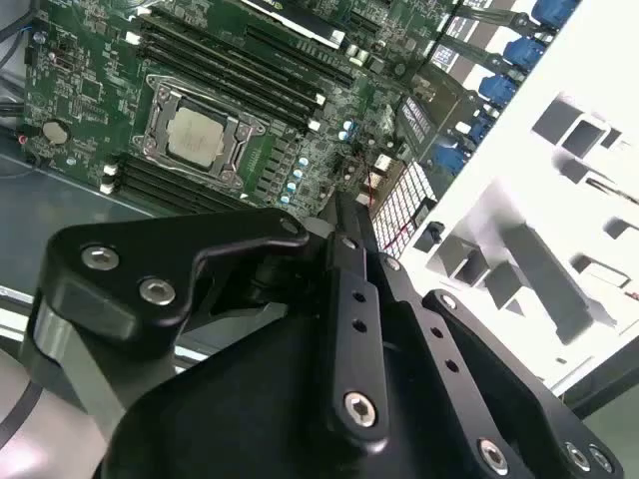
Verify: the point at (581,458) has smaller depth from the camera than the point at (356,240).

Yes

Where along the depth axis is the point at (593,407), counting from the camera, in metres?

The picture puts the point at (593,407) at a depth of 1.840 meters.

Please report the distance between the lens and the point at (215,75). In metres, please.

Along the camera's viewing axis, the point at (215,75) is 0.313 meters out.

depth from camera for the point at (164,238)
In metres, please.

From the lens, the point at (164,238) is about 0.087 meters away.

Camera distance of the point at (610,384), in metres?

The depth at the point at (610,384) is 1.752 meters.

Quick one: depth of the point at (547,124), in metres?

The point at (547,124) lies at roughly 0.324 meters from the camera.

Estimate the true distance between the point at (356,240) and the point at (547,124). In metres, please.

The vector from the point at (356,240) to the point at (547,124) has a length of 0.277 meters.

